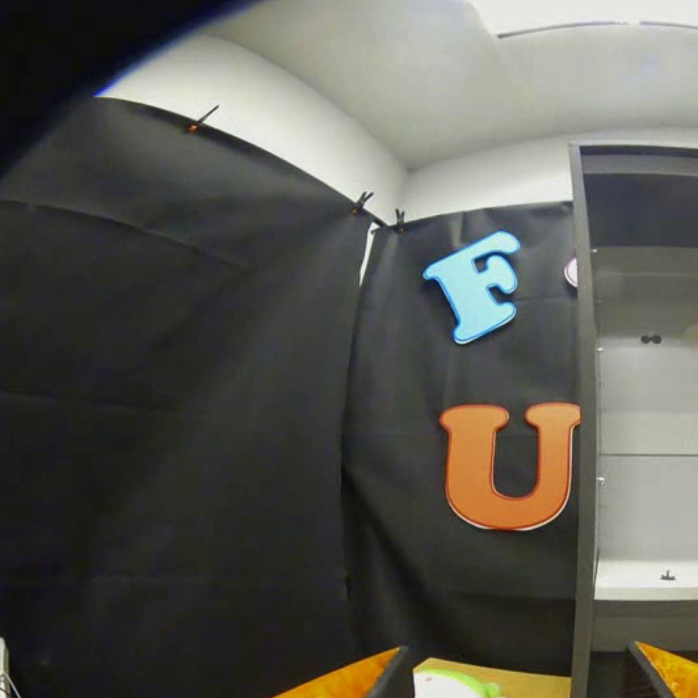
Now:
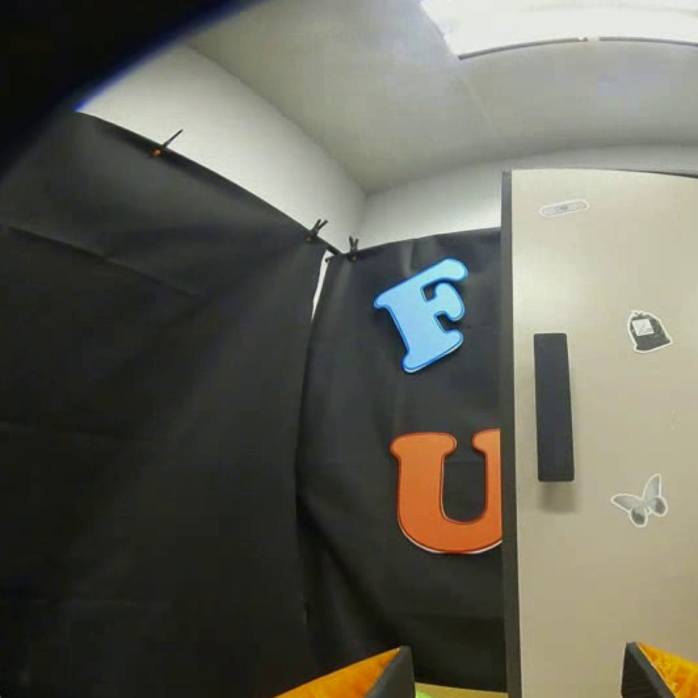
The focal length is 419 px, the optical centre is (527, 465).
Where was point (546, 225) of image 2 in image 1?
moved
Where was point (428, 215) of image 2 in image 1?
[475, 190]
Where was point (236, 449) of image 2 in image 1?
[280, 421]
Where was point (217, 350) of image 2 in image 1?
[260, 321]
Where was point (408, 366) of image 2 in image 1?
[459, 338]
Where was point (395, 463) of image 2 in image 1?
[445, 436]
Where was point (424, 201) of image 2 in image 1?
[470, 176]
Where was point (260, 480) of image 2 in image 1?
[304, 453]
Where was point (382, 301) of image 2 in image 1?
[431, 272]
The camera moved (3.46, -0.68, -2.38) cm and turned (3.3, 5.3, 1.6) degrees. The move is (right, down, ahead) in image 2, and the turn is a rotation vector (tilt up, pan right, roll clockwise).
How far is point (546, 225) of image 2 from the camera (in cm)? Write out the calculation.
In image 1: it moved, so can't triangulate
Depth: about 43.2 cm
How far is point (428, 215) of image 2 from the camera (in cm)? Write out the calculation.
In image 1: (475, 190)
Lens distortion: too large to triangulate
Depth: about 147.2 cm
